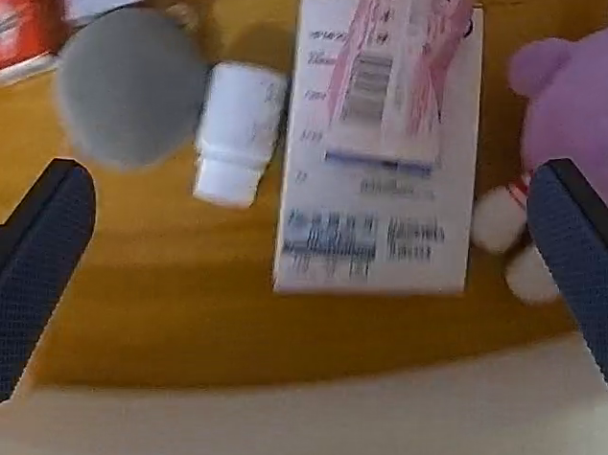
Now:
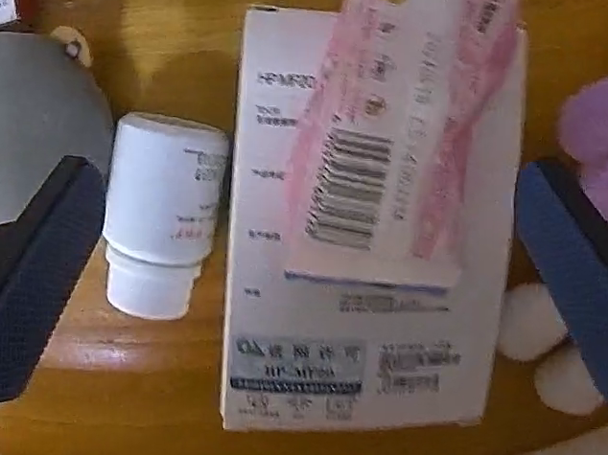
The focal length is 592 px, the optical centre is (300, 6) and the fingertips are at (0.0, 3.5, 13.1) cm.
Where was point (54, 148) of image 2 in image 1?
[167, 82]
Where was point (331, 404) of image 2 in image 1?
[353, 266]
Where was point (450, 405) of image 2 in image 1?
[439, 275]
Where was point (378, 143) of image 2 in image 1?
[383, 68]
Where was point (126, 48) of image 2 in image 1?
[216, 22]
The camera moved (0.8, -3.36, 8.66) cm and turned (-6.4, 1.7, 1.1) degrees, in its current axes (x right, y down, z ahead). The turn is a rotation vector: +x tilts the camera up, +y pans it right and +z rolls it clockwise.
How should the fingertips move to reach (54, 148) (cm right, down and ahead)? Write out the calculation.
In image 1: (167, 82)
Lens distortion: too large to triangulate
Estimated depth: about 14.7 cm
Right of the camera: about -6.7 cm
Down from the camera: about 3.9 cm
Offset = (right, down, depth) - fingertips = (-6.7, 3.9, 14.7) - (0.0, 3.5, 13.1) = (-6.7, 0.4, 1.6) cm
Is that point where the fingertips would close? no
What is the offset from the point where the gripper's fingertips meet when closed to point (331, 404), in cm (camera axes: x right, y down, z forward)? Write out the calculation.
In image 1: (353, 266)
Lens distortion: too large to triangulate
Estimated depth: about 13.8 cm
Right of the camera: about 0.9 cm
Down from the camera: about 11.1 cm
Offset = (right, down, depth) - fingertips = (0.9, 11.1, 13.8) - (0.0, 3.5, 13.1) = (0.9, 7.6, 0.7) cm
Is that point where the fingertips would close? no
